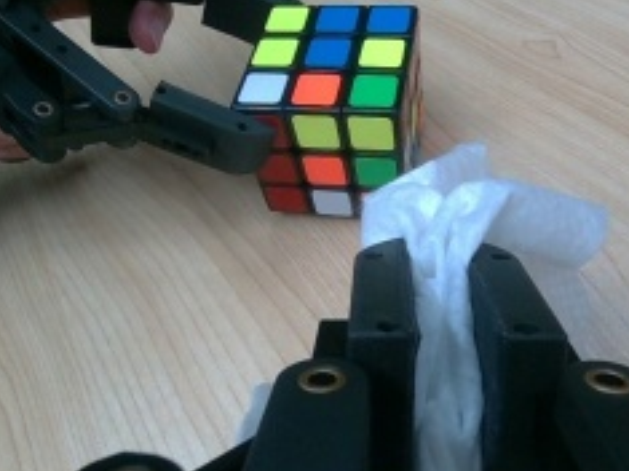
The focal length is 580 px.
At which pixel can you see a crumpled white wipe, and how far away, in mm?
(464, 244), 101 mm

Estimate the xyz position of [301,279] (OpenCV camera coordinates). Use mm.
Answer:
(-4, 17, 222)

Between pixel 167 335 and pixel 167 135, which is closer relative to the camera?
pixel 167 135

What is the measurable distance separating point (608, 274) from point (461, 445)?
12.6cm

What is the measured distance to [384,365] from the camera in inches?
2.93

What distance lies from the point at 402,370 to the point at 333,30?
159 mm

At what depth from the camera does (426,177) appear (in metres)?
0.137

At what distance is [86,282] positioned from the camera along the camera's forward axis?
258 millimetres

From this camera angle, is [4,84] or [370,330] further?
[4,84]

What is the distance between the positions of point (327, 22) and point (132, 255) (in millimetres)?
128

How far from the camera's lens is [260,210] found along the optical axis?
0.825 feet

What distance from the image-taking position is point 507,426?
74 millimetres

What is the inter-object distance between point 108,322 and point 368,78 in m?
0.140

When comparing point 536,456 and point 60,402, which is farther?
point 60,402

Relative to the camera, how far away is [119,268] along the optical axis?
0.843ft

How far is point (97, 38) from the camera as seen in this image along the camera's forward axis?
244 mm

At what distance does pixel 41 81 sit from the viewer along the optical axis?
191mm

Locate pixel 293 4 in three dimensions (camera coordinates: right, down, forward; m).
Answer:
(-0.007, -0.086, 0.221)
